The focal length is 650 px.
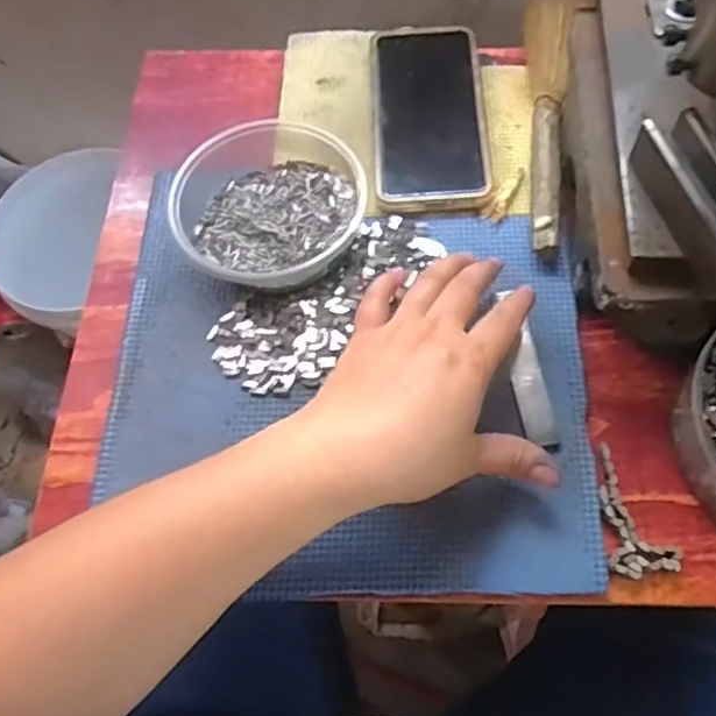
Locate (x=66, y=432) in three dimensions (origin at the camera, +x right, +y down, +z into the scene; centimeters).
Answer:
(-17.2, 4.4, 40.1)

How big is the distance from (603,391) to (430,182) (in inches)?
6.89

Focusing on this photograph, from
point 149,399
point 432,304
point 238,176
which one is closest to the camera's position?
point 432,304

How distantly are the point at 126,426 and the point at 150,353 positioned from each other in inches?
1.86

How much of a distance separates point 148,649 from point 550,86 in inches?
16.49

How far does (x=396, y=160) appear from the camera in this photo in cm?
43.3

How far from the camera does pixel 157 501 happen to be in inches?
10.88

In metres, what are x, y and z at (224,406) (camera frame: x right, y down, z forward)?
(-0.077, 0.028, 0.385)

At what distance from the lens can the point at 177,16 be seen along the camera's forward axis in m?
0.740

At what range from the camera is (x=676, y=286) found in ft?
1.026

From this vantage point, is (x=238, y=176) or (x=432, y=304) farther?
(x=238, y=176)

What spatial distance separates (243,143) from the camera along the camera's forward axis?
0.434 meters

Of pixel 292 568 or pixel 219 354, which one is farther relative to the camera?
pixel 219 354

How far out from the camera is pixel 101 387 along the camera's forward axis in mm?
417

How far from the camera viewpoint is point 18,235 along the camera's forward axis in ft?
3.357

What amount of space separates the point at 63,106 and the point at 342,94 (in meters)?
0.658

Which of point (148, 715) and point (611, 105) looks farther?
point (148, 715)

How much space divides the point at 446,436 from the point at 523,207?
0.200 metres

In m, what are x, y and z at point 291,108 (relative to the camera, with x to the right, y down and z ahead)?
(-0.047, -0.181, 0.480)

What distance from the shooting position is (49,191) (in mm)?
1021

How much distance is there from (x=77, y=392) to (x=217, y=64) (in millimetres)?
276

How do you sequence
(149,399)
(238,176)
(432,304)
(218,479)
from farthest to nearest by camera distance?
1. (238,176)
2. (149,399)
3. (432,304)
4. (218,479)

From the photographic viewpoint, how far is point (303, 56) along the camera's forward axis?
19.44 inches
